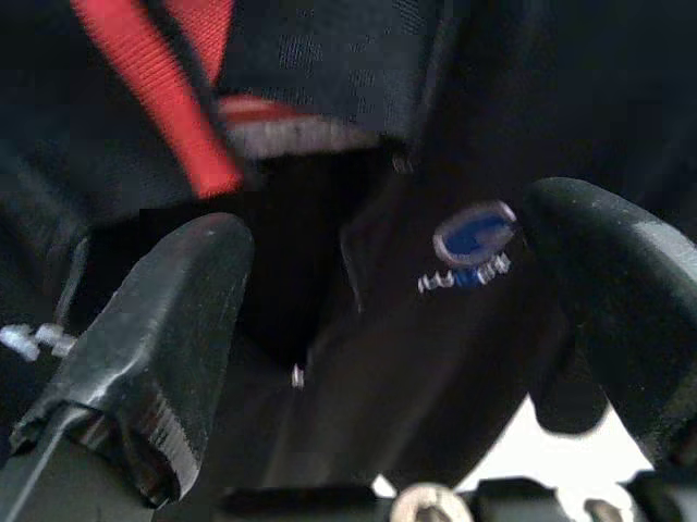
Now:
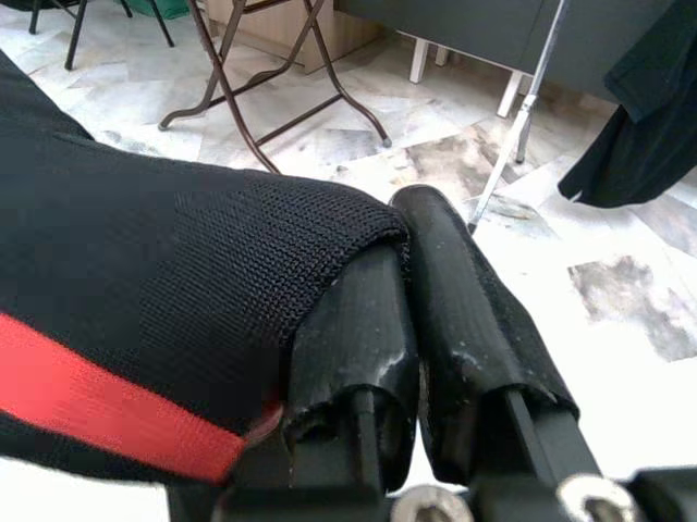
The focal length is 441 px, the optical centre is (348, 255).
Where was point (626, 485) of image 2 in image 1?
on the gripper
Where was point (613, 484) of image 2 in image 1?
on the gripper
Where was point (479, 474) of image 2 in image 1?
on the gripper
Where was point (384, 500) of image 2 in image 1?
on the gripper
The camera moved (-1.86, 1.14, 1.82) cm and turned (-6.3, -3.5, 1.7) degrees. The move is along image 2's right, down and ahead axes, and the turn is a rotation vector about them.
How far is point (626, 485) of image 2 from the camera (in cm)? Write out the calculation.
Same point in image 1: it moves with the camera, so can't triangulate
Estimated depth ~ 6.4 cm
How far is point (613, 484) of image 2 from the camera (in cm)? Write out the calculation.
Same point in image 1: it moves with the camera, so can't triangulate
Estimated depth ~ 6.3 cm
